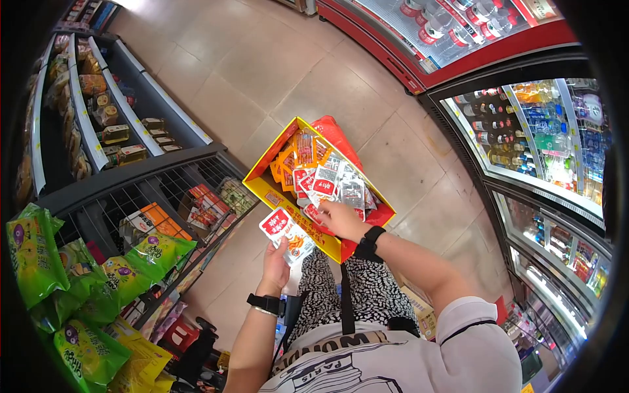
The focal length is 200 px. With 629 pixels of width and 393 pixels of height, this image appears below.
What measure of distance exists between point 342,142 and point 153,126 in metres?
0.953

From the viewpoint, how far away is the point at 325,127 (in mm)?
638

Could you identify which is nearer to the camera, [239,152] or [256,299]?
[256,299]

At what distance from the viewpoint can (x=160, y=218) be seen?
416 mm

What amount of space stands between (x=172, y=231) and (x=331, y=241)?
1.473 ft

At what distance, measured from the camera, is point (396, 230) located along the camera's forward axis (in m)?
1.162

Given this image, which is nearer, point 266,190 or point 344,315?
point 344,315

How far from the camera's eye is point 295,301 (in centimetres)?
38.2

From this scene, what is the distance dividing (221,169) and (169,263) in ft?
2.160

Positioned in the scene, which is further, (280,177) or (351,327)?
(280,177)

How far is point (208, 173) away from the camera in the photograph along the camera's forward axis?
0.780m

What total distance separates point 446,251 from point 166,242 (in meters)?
1.545

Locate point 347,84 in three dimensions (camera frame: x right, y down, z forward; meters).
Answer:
(0.189, -0.594, 0.946)

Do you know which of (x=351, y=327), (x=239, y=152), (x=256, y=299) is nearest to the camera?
(x=351, y=327)

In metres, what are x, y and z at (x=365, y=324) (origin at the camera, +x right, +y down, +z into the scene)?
(0.102, 0.247, 0.318)

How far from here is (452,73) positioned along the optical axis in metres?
0.495

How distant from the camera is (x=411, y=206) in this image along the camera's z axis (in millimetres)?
1091

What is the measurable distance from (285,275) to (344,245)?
22.8 centimetres

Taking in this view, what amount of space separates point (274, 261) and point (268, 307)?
10.0cm

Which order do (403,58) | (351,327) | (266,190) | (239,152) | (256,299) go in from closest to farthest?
1. (351,327)
2. (256,299)
3. (266,190)
4. (403,58)
5. (239,152)

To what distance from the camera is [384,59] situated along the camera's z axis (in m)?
0.779

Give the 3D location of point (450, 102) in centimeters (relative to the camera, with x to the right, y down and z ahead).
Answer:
(68.3, -46.0, 74.2)

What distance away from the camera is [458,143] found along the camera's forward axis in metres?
0.835
